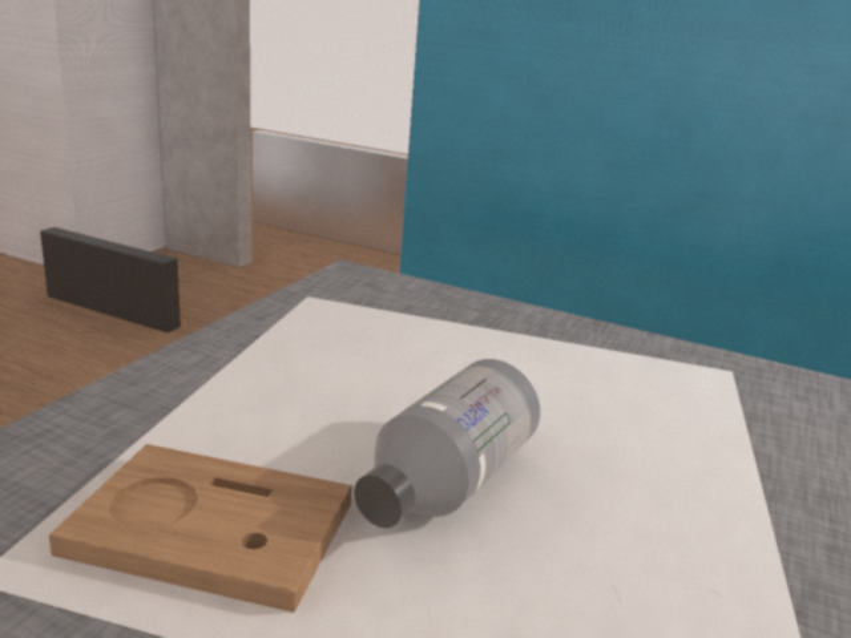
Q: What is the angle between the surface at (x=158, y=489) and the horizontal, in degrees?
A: 1
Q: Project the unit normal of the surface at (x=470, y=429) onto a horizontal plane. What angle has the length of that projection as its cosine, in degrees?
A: 50
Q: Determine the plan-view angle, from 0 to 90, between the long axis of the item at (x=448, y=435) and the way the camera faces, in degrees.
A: 30
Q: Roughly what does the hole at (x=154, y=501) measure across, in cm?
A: 4.4
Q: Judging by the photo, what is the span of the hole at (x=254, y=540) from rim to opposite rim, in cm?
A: 1.3
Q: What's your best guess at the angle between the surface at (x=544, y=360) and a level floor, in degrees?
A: 0
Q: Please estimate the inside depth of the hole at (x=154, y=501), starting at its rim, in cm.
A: 0.4
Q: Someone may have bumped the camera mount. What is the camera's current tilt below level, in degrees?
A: 23
